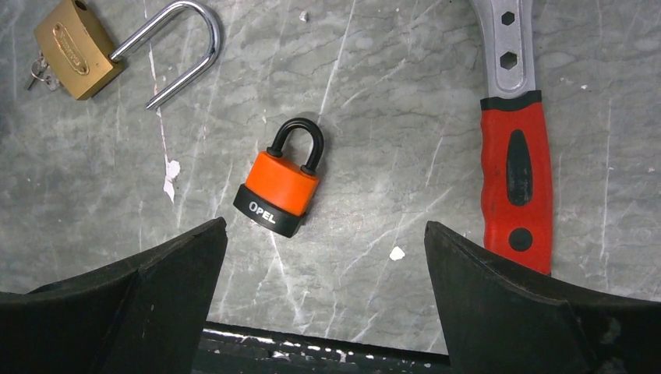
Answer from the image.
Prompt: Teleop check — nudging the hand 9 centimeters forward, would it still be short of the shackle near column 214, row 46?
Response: yes

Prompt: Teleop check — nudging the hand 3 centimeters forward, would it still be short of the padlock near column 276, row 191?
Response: yes

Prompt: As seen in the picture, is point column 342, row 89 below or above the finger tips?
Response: Point column 342, row 89 appears above the finger tips in the picture.

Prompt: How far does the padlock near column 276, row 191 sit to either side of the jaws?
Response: I'd say 3.2 centimeters to the left.

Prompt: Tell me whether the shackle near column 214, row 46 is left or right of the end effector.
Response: That's left.

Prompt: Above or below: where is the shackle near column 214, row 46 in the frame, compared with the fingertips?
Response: The shackle near column 214, row 46 appears above the fingertips in the frame.

